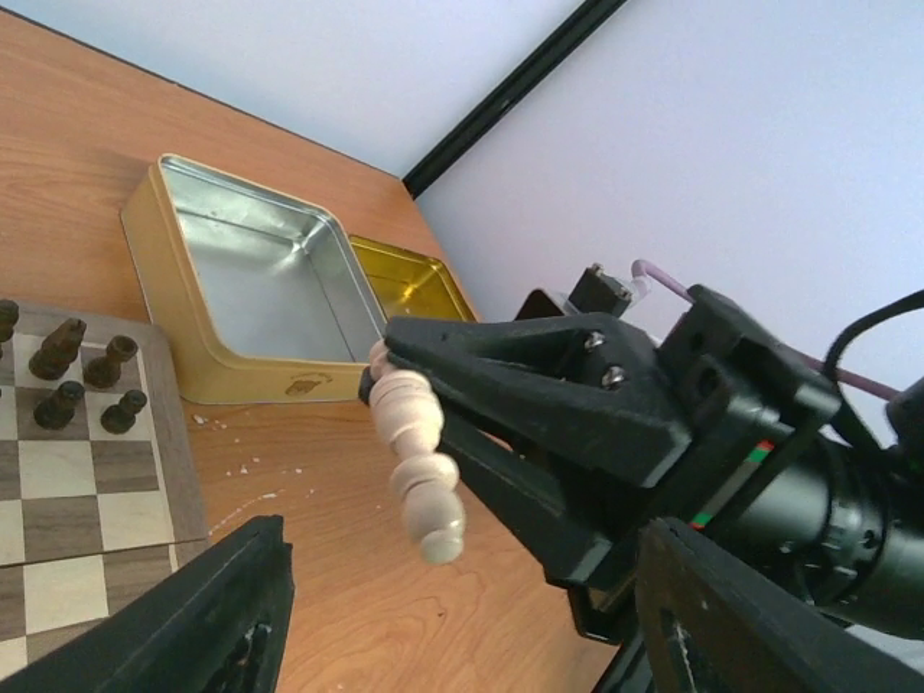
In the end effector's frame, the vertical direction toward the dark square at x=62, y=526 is down.
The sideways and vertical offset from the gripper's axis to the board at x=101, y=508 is 18 cm left and 11 cm down.
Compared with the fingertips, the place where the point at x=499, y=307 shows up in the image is higher.
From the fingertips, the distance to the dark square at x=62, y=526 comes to 25 cm.
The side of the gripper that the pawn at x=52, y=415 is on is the left.
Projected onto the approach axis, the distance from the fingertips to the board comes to 14 cm.
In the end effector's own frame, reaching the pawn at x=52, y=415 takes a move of 20 cm left, 7 cm down and 16 cm forward.
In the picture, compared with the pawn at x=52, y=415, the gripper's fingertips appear lower.
